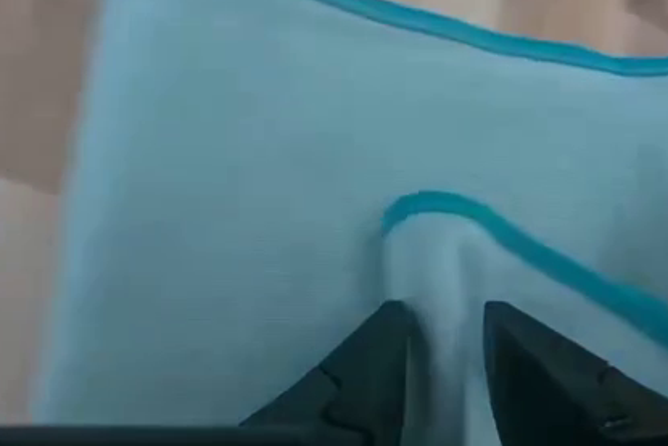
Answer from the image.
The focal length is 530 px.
* **the light blue microfiber towel located at (351, 153) horizontal side vs hand:** left
* **gripper line to the light blue microfiber towel located at (351, 153), vertical (wrist cam) (cm):** up: 2.8
* **end effector lateral offset to the teal hem located at (474, 34) (cm):** right: 1.1
* **the light blue microfiber towel located at (351, 153) approach depth from the gripper tips (cm):** 3.4
* **fingers to the teal hem located at (474, 34) forward along the approach axis (cm):** 6.1
